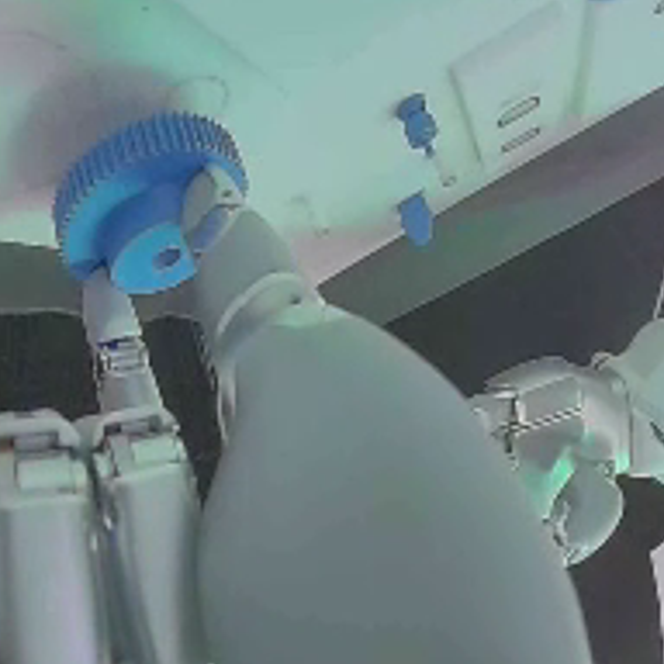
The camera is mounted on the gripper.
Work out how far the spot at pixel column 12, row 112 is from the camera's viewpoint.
roughly 4.2 inches
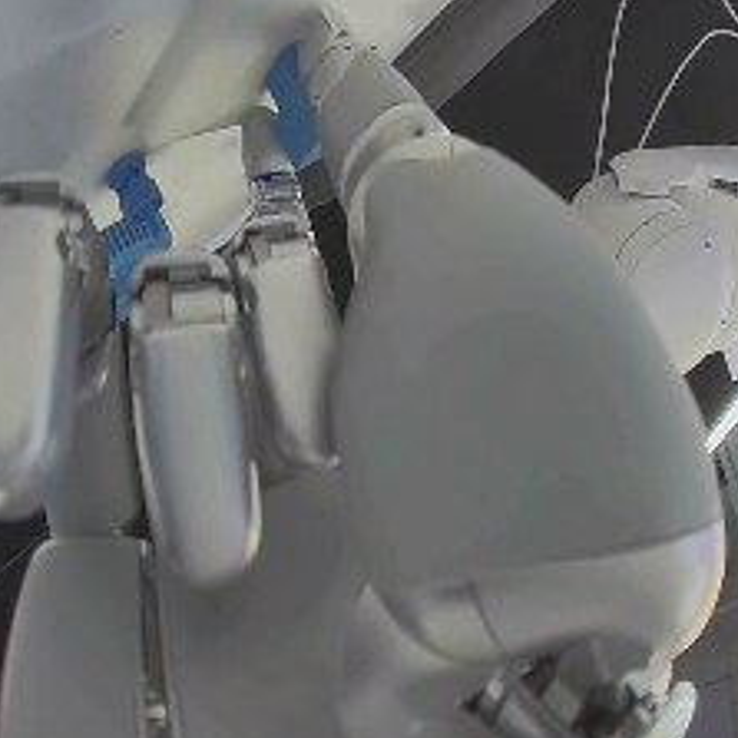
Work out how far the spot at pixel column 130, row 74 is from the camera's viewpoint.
roughly 3.5 inches
